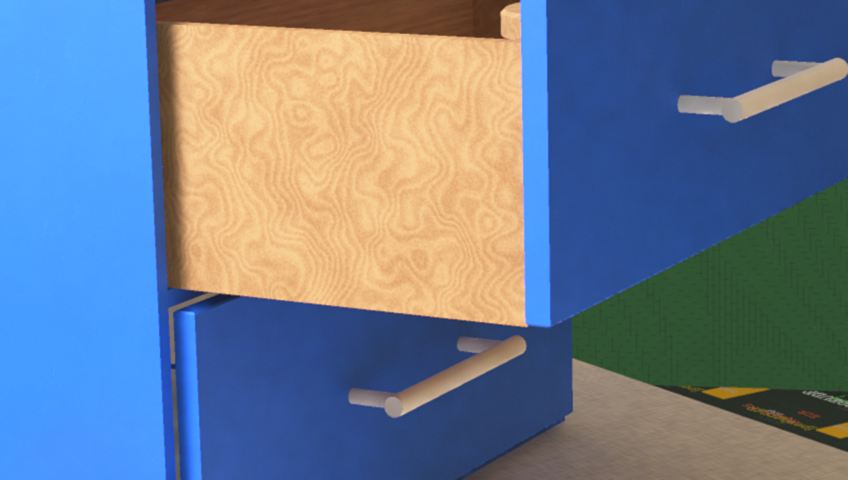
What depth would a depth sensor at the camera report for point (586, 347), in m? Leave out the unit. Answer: 4.61
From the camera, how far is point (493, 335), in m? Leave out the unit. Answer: 1.50
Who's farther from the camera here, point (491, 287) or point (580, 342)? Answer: point (580, 342)
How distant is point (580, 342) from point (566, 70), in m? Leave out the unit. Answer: 3.49
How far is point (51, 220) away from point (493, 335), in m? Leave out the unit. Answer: 0.34
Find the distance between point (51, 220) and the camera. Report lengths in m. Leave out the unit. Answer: 1.25
